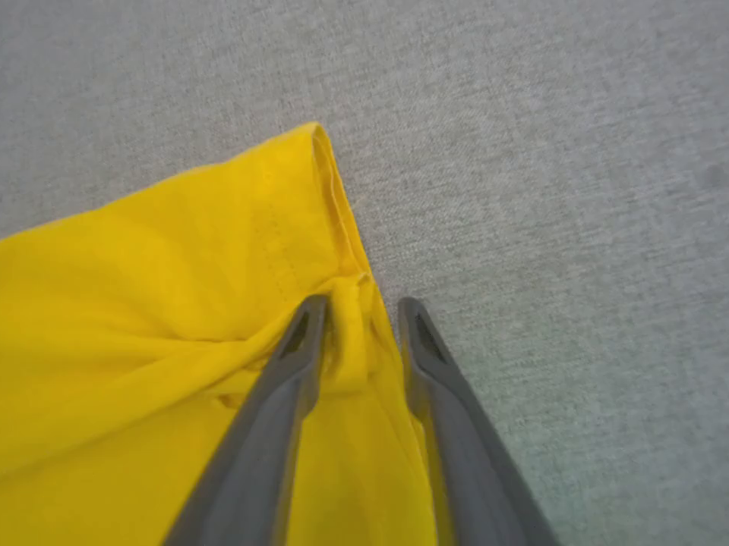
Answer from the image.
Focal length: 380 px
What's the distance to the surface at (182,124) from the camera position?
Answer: 12.1 centimetres
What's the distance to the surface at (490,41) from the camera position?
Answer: 10.9 centimetres
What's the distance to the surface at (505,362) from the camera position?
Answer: 9.6 centimetres
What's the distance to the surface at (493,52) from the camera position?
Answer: 10.8 centimetres
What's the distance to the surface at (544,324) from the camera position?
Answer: 9.5 centimetres
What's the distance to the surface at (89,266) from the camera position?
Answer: 10.7 centimetres
